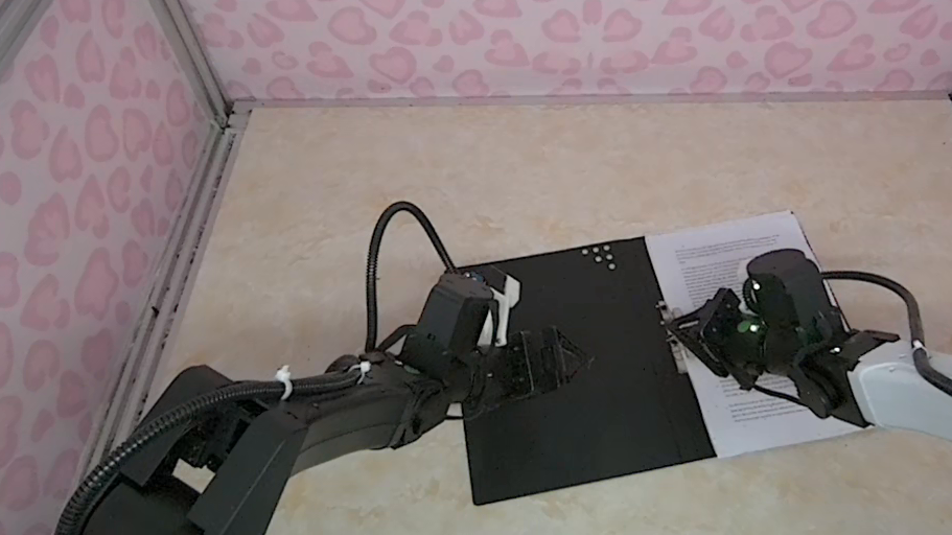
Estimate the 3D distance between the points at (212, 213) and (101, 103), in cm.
21.8
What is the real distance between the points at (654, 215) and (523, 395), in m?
0.383
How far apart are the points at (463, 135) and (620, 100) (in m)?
0.258
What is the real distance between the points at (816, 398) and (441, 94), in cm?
78.1
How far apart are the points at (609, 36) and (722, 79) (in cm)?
20.5
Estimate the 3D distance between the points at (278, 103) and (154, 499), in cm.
87.3
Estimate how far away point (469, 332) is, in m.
0.750
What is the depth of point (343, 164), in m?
1.166
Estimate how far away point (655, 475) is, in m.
0.863
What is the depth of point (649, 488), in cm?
86.0
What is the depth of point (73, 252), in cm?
92.5
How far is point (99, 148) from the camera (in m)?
0.973
